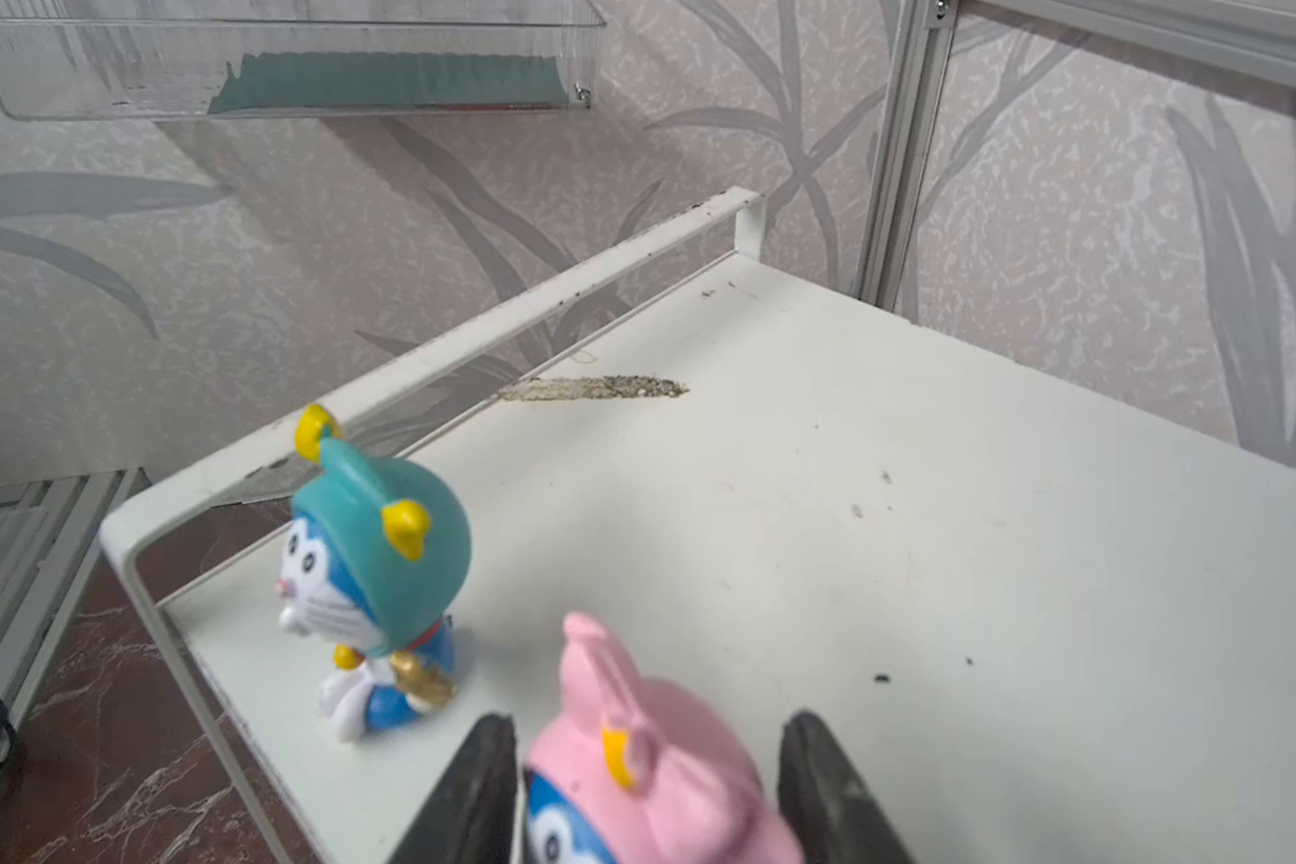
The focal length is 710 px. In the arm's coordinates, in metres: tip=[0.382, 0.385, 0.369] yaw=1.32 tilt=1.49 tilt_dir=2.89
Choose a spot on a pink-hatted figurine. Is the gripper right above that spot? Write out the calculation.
Pink-hatted figurine: pixel (660, 840)
Where the gripper would land: (630, 745)
Error right in the picture ≈ 0.003 m
Error up in the picture ≈ -0.019 m
Picture right, in the arm's axes = (cos(yaw), sin(yaw)) = (cos(1.32), sin(1.32)) = (0.248, 0.969)
Picture up, in the arm's axes = (-sin(yaw), cos(yaw)) = (-0.969, 0.248)
Move = error right × picture right + error up × picture up = 0.003 × (0.248, 0.969) + (-0.019) × (-0.969, 0.248) = (0.019, -0.002) m
Goal = tip + move = (0.382, 0.385) + (0.019, -0.002) = (0.401, 0.383) m
Distance to move = √(0.019² + (-0.002)²) = 0.019 m
Lined up (within 0.02 m)? 0.019 < 0.02, so yes
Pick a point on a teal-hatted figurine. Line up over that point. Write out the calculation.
Teal-hatted figurine: pixel (373, 567)
Where the gripper would land: (630, 745)
Error right in the picture ≈ -0.036 m
Error up in the picture ≈ 0.017 m
Picture right, in the arm's axes = (cos(yaw), sin(yaw)) = (cos(1.32), sin(1.32)) = (0.248, 0.969)
Picture up, in the arm's axes = (-sin(yaw), cos(yaw)) = (-0.969, 0.248)
Move = error right × picture right + error up × picture up = -0.036 × (0.248, 0.969) + 0.017 × (-0.969, 0.248) = (-0.025, -0.031) m
Goal = tip + move = (0.382, 0.385) + (-0.025, -0.031) = (0.357, 0.354) m
Distance to move = √((-0.025)² + (-0.031)²) = 0.040 m
Lined up before the move (within 0.02 m)? 0.040 ≥ 0.02, so no
